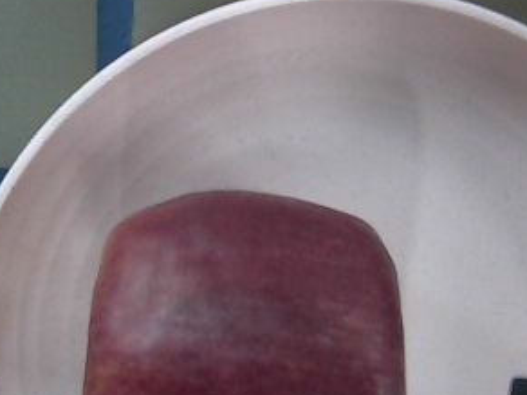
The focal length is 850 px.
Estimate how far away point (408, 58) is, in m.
0.214
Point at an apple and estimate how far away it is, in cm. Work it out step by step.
Position in the image: (244, 374)
Opposite edges: (88, 345), (403, 376)
Size in pixels = √((403 - 88)² + (376 - 345)²) = 317 px
Actual size ≈ 6.3 cm
Distance from the camera = focal length · actual size / size in pixels = 850 · 6.3 / 317 = 16.9 cm
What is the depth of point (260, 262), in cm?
16.9
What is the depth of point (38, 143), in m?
0.203
